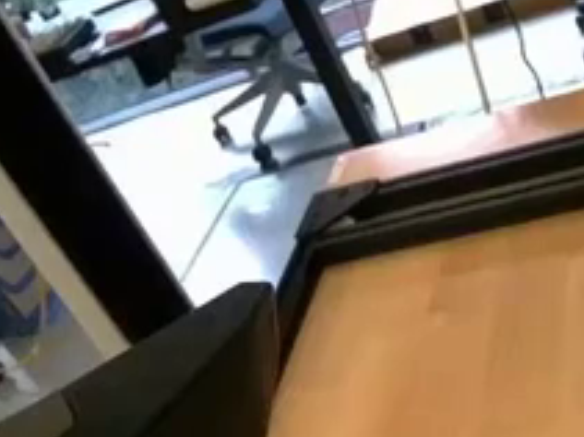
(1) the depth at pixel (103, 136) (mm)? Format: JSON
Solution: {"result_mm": 3803}
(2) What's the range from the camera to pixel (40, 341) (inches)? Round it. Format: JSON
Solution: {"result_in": 111}
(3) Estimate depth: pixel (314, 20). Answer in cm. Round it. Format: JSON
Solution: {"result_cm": 226}
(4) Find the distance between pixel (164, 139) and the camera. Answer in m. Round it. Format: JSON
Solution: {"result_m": 3.65}
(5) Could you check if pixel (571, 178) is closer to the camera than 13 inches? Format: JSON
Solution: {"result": false}
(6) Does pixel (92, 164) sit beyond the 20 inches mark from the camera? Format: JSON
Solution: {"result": true}
